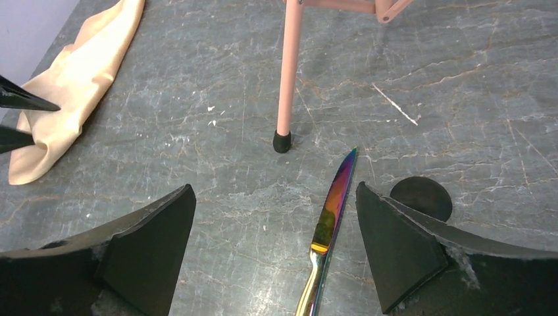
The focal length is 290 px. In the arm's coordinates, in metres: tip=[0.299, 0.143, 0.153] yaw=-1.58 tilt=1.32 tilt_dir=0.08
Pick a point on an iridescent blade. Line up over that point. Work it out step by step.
Iridescent blade: pixel (331, 210)
Where the gripper would land: (325, 233)
Error right in the picture ≈ 0.008 m
Error up in the picture ≈ 0.021 m
Picture right, in the arm's axes = (cos(yaw), sin(yaw)) = (cos(-1.58), sin(-1.58)) = (-0.009, -1.000)
Picture up, in the arm's axes = (-sin(yaw), cos(yaw)) = (1.000, -0.009)
Move = error right × picture right + error up × picture up = 0.008 × (-0.009, -1.000) + 0.021 × (1.000, -0.009) = (0.021, -0.008) m
Goal = tip + move = (0.299, 0.143) + (0.021, -0.008) = (0.320, 0.135) m
Distance to move = √(0.021² + (-0.008)²) = 0.022 m
Lined up to begin with (within 0.02 m)? 0.022 ≥ 0.02, so no
